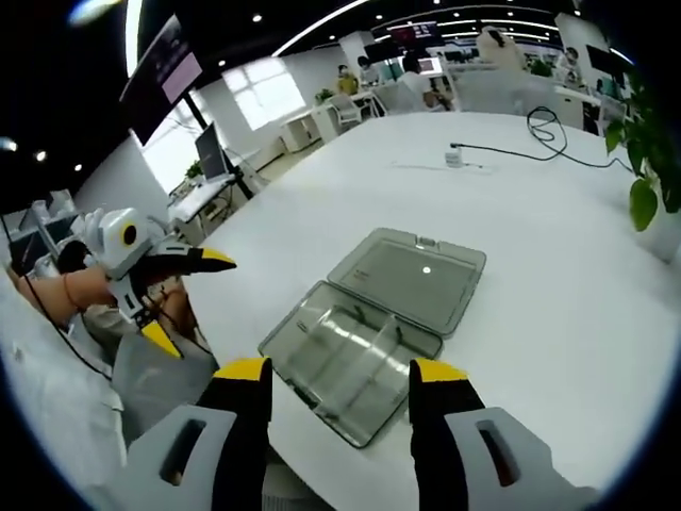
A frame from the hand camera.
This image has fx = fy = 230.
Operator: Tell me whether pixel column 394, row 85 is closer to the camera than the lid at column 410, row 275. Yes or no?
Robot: no
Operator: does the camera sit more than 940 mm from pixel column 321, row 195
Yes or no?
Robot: no
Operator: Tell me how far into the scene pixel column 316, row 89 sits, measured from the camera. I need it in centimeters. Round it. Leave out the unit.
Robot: 462
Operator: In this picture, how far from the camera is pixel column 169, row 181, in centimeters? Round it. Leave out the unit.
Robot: 343
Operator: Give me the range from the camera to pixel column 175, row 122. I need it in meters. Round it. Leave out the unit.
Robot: 3.06
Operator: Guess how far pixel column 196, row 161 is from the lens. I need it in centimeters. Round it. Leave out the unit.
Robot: 254
